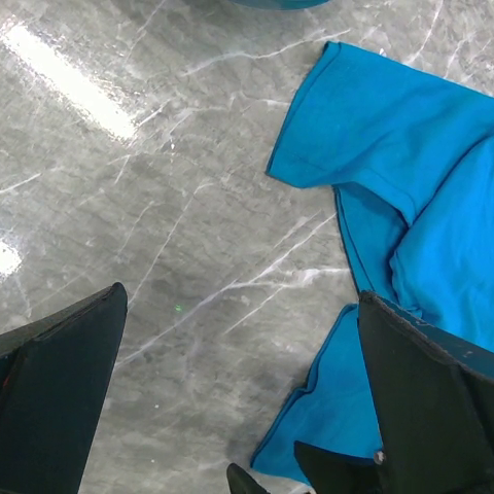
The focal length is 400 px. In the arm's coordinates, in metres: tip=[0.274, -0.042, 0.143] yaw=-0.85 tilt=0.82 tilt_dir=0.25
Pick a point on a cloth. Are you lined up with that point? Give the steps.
Cloth: pixel (451, 232)
Spot straight below the gripper: (161, 244)
Offset right in the picture ~ 0.232 m
Offset up in the picture ~ 0.002 m
Picture right, in the arm's axes = (cos(yaw), sin(yaw)) = (cos(-0.85), sin(-0.85)) = (0.660, -0.751)
Picture up, in the arm's axes = (-sin(yaw), cos(yaw)) = (0.751, 0.660)
Move = offset right * picture right + offset up * picture up = 0.232 * (0.660, -0.751) + 0.002 * (0.751, 0.660) = (0.155, -0.173) m
Goal = tip + move = (0.274, -0.042) + (0.155, -0.173) = (0.429, -0.215) m
Distance to move = sqrt(0.155**2 + (-0.173)**2) = 0.232 m
Lined up (within 0.02 m)? 0.232 >= 0.02, so no
